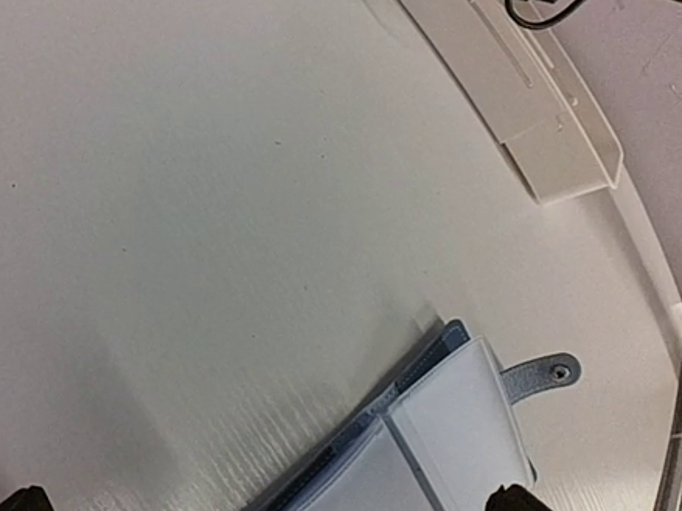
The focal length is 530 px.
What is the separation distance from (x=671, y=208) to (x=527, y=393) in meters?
0.570

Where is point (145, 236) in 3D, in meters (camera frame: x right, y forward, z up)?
(-0.066, 0.170, 0.006)

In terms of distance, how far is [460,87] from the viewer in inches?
14.66

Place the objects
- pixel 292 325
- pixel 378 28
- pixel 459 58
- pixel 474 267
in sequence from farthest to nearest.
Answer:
1. pixel 459 58
2. pixel 378 28
3. pixel 474 267
4. pixel 292 325

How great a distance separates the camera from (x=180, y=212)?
18.3cm

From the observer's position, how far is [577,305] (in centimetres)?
38.2

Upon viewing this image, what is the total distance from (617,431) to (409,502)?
0.882 ft

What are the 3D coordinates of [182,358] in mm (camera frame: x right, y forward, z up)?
(-51, 165, -34)

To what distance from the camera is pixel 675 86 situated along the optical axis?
1.978ft

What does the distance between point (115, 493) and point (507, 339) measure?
22.9 centimetres

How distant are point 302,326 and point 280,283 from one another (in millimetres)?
19

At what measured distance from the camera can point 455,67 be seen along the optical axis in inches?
14.51

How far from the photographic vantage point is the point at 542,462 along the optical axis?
0.936 feet

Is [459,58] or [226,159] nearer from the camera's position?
[226,159]

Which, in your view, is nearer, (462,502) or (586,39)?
(462,502)

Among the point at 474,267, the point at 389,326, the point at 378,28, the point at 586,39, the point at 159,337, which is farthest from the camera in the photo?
the point at 586,39

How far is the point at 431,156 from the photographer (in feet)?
1.009

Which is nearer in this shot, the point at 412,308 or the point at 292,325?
the point at 292,325

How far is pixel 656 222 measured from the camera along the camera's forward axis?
0.691 metres

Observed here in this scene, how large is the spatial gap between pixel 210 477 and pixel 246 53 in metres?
0.185

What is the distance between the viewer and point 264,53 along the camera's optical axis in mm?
243

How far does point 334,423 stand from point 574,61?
2.202 feet

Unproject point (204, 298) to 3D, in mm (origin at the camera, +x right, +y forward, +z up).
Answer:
(-47, 177, -15)
